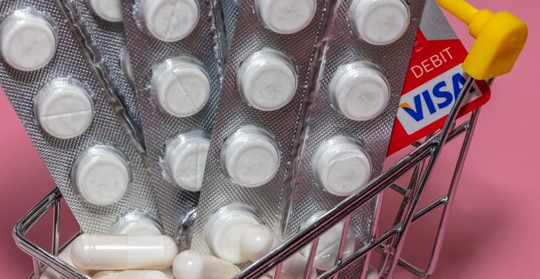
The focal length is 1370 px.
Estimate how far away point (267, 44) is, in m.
0.27
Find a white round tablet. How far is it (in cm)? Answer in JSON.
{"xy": [359, 91], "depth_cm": 26.7}
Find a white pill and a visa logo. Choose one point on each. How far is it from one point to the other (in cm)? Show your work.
White pill: pixel (123, 252), depth ≈ 27.0 cm
Visa logo: pixel (433, 100), depth ≈ 27.6 cm
Difference across the image ≈ 6.9 cm
Depth difference = 27.6 - 27.0 = 0.6 cm
Straight-line distance = sqrt(difference across the image^2 + depth difference^2) = sqrt(6.9^2 + 0.6^2) = 6.9 cm
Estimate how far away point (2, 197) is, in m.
0.33
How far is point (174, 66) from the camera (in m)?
0.26
